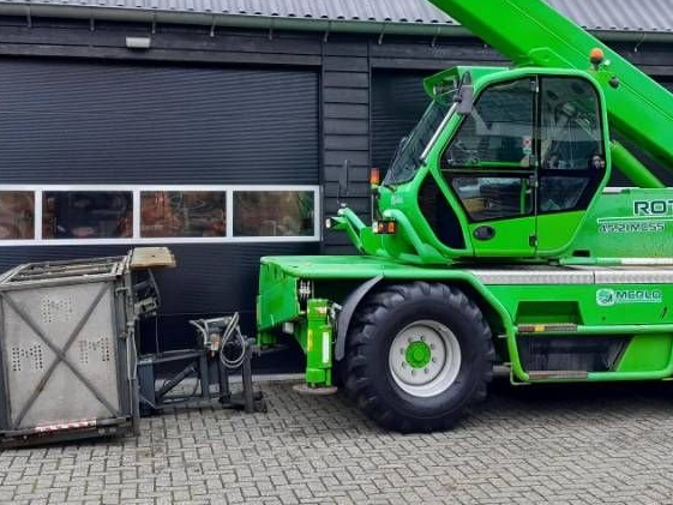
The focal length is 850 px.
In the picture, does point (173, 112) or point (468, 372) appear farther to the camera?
point (173, 112)

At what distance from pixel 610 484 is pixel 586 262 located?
2455 mm

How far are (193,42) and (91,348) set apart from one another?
3.75 m

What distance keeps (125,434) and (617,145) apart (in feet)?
16.9

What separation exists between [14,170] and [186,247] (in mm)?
1892

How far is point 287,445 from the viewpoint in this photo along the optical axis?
6.70 meters

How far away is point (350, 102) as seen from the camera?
9282 mm

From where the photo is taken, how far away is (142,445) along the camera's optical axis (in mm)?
6661

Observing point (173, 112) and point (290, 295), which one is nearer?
point (290, 295)

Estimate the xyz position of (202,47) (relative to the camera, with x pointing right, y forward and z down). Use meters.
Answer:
(-1.42, 8.89, -2.17)

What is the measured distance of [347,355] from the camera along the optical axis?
6.89 meters

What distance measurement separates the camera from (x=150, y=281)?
8.28m

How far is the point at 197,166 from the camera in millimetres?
9064

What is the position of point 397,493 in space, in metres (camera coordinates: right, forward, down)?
(0.39, 5.55, 1.51)

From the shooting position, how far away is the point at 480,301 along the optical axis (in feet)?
23.8

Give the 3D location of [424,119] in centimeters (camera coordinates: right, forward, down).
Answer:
(80, 777, -122)

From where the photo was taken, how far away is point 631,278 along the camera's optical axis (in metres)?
7.31

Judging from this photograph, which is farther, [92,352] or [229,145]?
[229,145]

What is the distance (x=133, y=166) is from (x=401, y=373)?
373 cm

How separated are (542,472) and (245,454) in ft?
7.00

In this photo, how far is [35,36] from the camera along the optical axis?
335 inches
